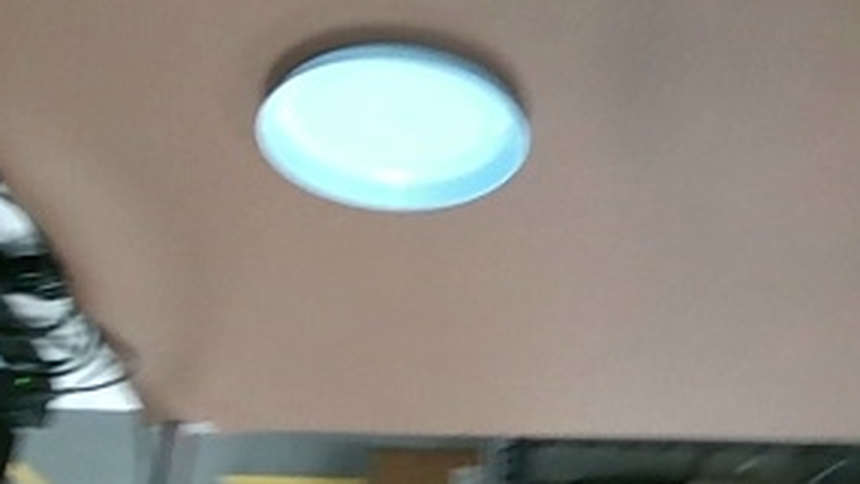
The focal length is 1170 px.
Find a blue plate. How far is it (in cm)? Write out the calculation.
Position in the image: (392, 124)
Edges: (257, 127), (527, 127)
Apparent span = 527 - 257 = 270 px
Physical span: about 18.9 cm
Distance = focal length * physical span / apparent span = 1170 * 18.9 / 270 = 81.9 cm
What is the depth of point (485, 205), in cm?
92.2
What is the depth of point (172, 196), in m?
0.922
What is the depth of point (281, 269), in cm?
101.5
